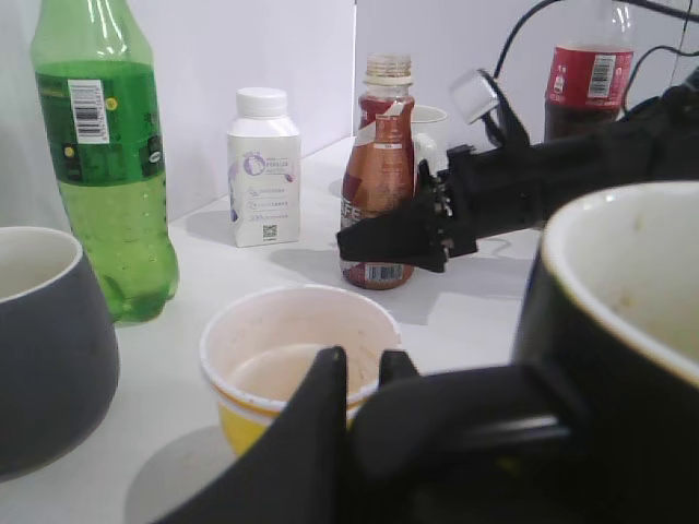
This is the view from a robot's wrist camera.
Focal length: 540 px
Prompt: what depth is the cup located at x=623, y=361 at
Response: Somewhere near 0.059 m.

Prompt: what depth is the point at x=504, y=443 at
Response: Somewhere near 0.064 m.

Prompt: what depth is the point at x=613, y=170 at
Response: Somewhere near 0.313 m.

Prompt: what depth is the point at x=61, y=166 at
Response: Somewhere near 0.298 m.

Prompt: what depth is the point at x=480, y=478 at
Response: Somewhere near 0.070 m.

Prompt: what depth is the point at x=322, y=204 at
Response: Somewhere near 0.544 m.

